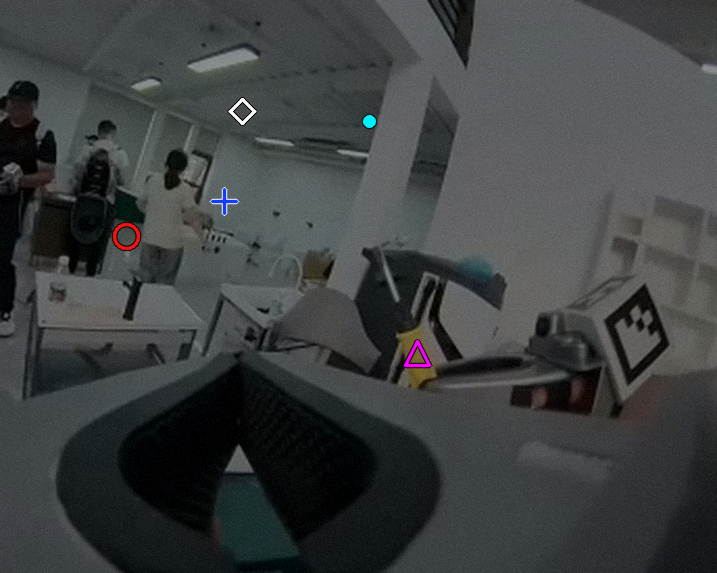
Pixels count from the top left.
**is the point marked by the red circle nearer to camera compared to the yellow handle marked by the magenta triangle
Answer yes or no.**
no

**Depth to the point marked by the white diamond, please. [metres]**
4.15

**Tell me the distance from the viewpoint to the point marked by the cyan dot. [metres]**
3.97

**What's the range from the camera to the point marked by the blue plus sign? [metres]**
4.37

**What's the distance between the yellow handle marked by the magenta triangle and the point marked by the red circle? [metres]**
5.24

